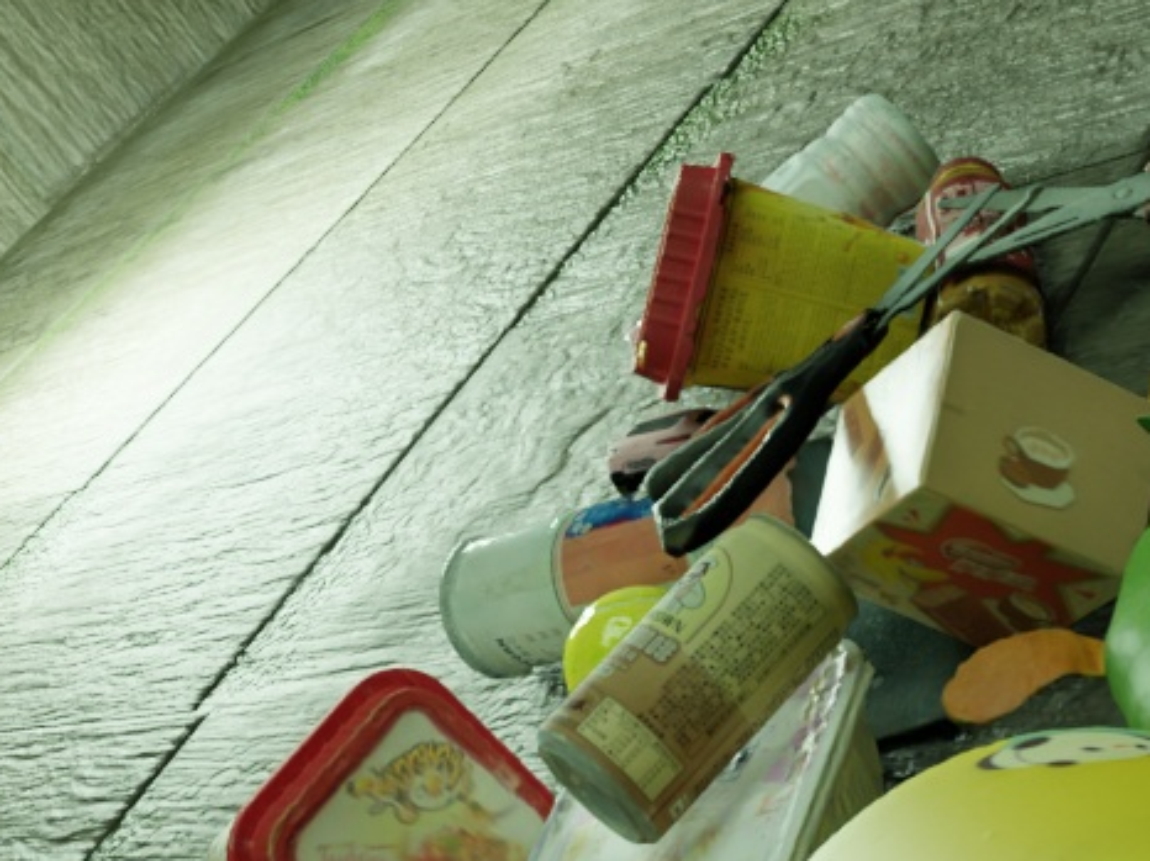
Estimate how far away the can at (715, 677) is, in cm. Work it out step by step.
Edges: (815, 550), (581, 805)
Actual size across the view ≈ 12.4 cm
Size in pixels = √((815 - 581)² + (805 - 550)²) = 346 px
Focal length ≈ 2260 px
Depth = focal length · actual size / size in pixels = 2260 · 12.4 / 346 = 81.0 cm
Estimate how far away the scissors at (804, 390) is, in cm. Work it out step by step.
Edges: (656, 518), (1038, 192)
Actual size across the view ≈ 20.3 cm
Size in pixels = √((1038 - 656)² + (518 - 192)²) = 502 px
Depth = focal length · actual size / size in pixels = 2260 · 20.3 / 502 = 91.4 cm
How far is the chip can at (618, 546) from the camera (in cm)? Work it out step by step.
Edges: (441, 623), (793, 516)
Actual size across the view ≈ 16.8 cm
Size in pixels = √((793 - 441)² + (623 - 516)²) = 368 px
Depth = focal length · actual size / size in pixels = 2260 · 16.8 / 368 = 103.2 cm
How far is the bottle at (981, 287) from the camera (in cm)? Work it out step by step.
Edges: (976, 156), (994, 326)
Actual size across the view ≈ 8.4 cm
Size in pixels = √((994 - 976)² + (326 - 156)²) = 171 px
Depth = focal length · actual size / size in pixels = 2260 · 8.4 / 171 = 111.0 cm
